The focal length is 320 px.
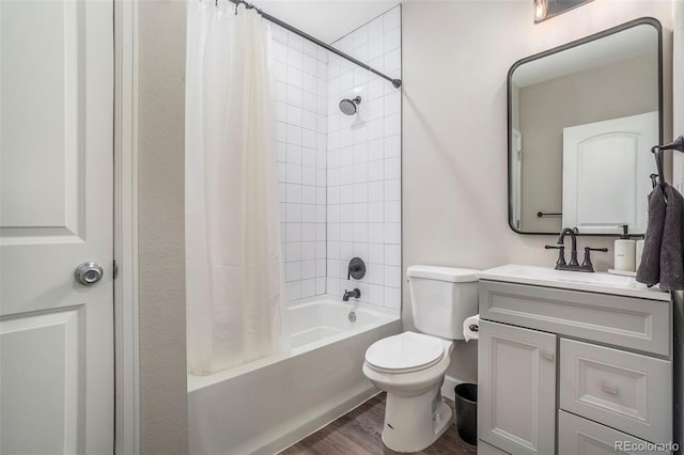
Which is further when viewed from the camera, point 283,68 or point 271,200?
point 283,68

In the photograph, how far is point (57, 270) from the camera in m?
0.92

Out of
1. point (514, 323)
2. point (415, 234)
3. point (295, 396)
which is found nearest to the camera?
point (514, 323)

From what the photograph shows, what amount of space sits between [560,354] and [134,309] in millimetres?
1516

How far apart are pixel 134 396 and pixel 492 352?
1.37 m

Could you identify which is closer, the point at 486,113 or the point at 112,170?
the point at 112,170

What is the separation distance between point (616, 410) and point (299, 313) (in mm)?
1909

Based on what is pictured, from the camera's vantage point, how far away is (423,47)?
84.7 inches

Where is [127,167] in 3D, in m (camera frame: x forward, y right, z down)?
(1.00, -0.68, -0.19)

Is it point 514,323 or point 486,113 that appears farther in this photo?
point 486,113

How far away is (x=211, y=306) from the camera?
1503 millimetres

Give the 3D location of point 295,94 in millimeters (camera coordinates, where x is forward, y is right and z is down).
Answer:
(2559, -377, -1078)

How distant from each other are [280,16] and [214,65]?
114cm

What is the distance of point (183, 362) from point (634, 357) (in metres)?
1.54

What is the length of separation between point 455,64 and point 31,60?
2.01 m

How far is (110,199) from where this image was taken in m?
1.00

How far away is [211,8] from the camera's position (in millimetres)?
1570

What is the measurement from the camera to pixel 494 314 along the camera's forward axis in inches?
54.2

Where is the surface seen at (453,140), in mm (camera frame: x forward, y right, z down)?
(1994, 705, -550)

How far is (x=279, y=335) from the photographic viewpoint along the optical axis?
1.67m

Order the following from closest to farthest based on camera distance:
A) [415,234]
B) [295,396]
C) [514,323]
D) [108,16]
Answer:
[108,16], [514,323], [295,396], [415,234]

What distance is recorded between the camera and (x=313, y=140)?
2.69m

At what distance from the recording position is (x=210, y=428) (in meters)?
1.33
